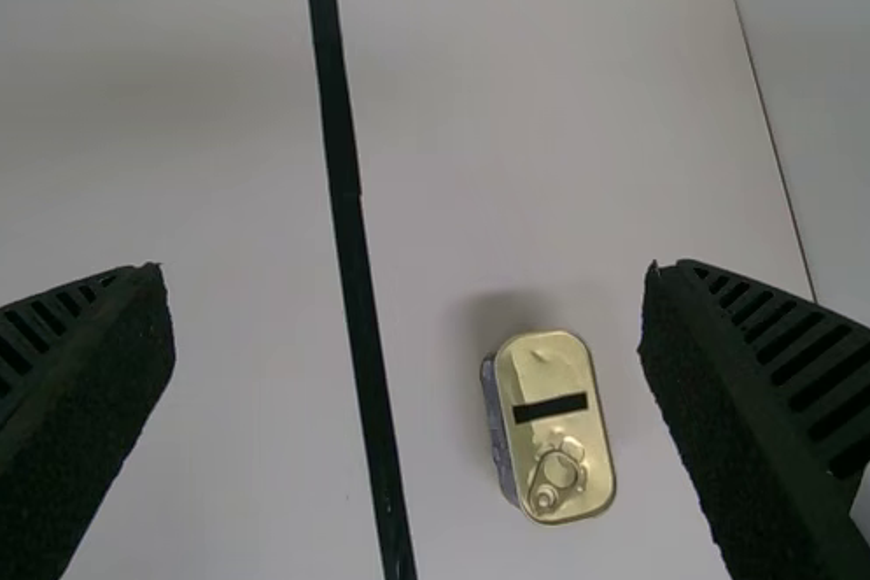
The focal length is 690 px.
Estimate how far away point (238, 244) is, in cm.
40.5
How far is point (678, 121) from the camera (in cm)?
48.9
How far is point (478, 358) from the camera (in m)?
0.418
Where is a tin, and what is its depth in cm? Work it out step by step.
Pixel: (557, 431)
Endpoints: (528, 334), (565, 523)
Size in pixels = √((565 - 528)² + (523 - 334)²) = 193 px
Real size ≈ 10.0 cm
Depth = focal length · real size / size in pixels = 690 · 10.0 / 193 = 35.8 cm
